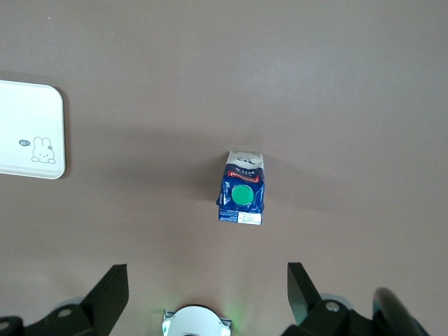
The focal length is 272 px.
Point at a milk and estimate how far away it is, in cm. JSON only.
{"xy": [241, 197], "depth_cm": 42.9}
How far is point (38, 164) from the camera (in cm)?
65.5
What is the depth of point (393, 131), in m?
0.586
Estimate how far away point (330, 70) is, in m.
0.563
